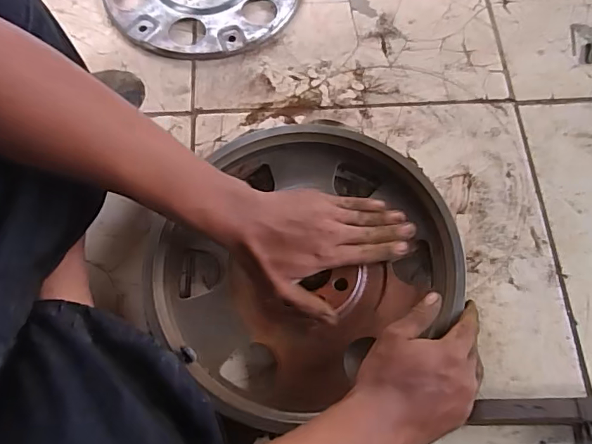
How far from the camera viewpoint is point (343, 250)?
45.5 centimetres

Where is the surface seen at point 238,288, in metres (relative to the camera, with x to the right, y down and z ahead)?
(-0.058, 0.068, 0.483)

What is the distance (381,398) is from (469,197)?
0.904 ft

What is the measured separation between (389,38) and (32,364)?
0.549 metres

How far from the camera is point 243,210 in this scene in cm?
41.7

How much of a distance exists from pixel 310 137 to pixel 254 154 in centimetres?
6.5

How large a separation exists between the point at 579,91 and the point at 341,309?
1.406 ft

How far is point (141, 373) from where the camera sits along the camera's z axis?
0.395 m

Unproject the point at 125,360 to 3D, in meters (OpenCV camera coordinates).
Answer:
(-0.141, 0.116, 0.397)

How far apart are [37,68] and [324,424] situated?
303 mm

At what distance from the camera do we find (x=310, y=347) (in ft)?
1.490

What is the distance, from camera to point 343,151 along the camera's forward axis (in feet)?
1.719

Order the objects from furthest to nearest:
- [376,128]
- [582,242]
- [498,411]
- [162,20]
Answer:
[162,20], [376,128], [582,242], [498,411]

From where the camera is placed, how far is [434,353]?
0.378 meters

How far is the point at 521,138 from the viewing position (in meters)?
0.559

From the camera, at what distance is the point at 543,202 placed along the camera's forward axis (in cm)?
52.6

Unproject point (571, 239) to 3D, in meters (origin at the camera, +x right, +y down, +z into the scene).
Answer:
(0.312, 0.020, 0.505)

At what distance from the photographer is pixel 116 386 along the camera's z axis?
35.9cm

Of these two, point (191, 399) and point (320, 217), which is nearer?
point (191, 399)

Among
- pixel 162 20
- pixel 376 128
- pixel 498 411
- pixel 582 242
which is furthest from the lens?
pixel 162 20

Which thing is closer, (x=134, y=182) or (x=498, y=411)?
(x=134, y=182)

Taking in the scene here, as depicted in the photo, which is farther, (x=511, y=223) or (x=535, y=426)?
(x=511, y=223)

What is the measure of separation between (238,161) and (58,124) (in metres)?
0.225
